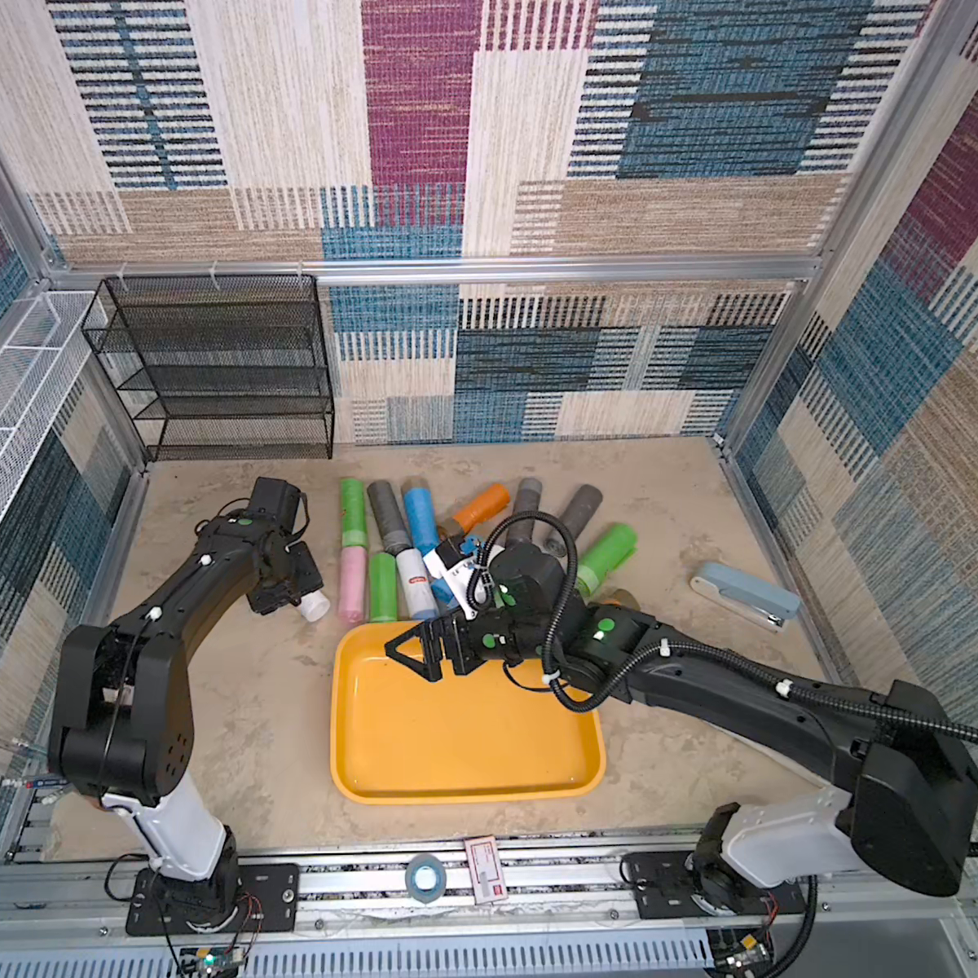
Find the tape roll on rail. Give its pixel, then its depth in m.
(413, 865), 0.766 m
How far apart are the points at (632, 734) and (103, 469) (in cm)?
100.6
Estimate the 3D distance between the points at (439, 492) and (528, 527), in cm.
18.9
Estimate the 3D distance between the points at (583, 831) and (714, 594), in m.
0.424
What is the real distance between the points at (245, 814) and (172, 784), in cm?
37.7
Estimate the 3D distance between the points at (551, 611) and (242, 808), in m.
0.518
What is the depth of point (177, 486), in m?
1.187
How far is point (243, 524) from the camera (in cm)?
68.4
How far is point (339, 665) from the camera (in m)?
0.866
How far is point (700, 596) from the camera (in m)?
1.012
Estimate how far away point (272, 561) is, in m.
0.692
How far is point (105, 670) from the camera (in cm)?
51.3
